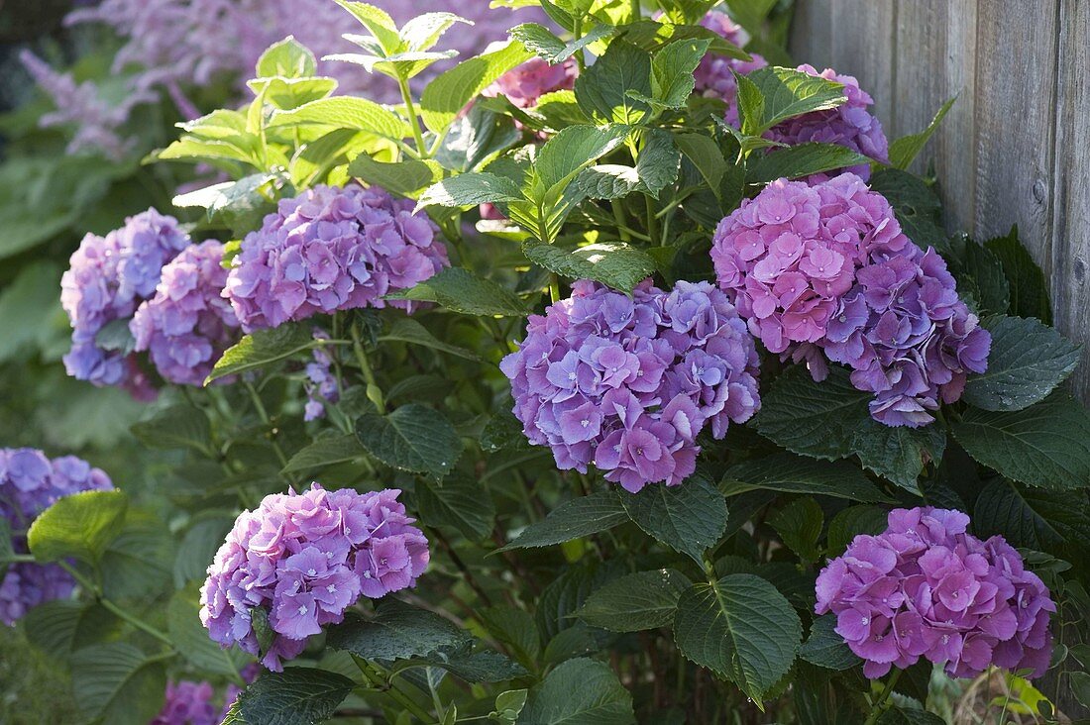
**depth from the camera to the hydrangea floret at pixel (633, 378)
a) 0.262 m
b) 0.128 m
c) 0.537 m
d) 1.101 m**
d

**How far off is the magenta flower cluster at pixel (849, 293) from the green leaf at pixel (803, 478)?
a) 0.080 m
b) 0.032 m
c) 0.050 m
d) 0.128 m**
d

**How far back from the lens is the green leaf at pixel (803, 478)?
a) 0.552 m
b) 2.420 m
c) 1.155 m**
c

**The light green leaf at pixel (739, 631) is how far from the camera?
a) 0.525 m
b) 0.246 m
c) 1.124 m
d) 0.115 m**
c

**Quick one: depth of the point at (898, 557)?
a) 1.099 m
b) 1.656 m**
a

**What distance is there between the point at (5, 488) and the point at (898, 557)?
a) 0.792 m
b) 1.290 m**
a

